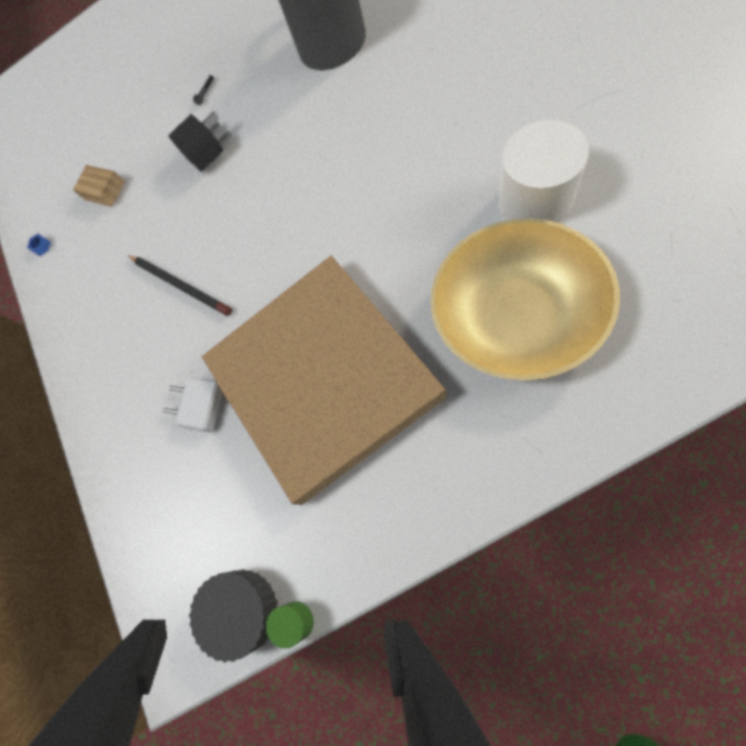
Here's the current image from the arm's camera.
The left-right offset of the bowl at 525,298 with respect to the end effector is 16.1 centimeters right.
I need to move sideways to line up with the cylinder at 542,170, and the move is 15.9 centimeters right.
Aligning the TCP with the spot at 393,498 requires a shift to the right.
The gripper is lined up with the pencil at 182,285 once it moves 10.7 centimeters left and 2.0 centimeters up.
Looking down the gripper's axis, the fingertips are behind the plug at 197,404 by 27.6 centimeters.
